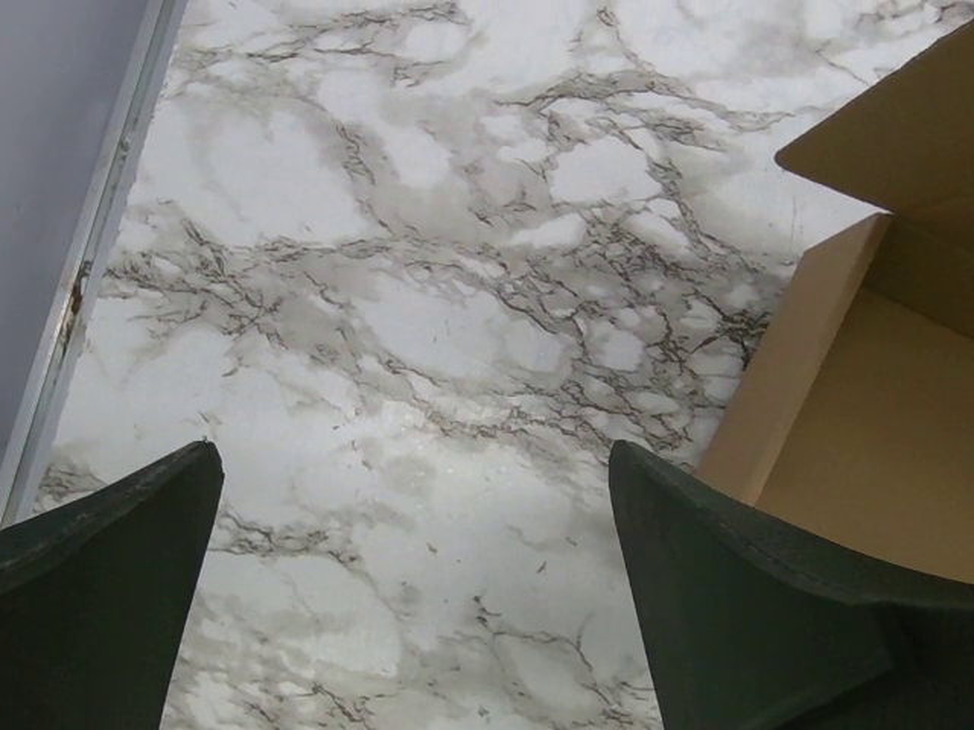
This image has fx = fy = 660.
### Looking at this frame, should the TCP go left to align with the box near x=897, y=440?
No.

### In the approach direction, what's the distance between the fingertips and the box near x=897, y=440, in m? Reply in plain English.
Along the gripper's pointing direction, the box near x=897, y=440 lies ahead of the fingertips by 0.094 meters.

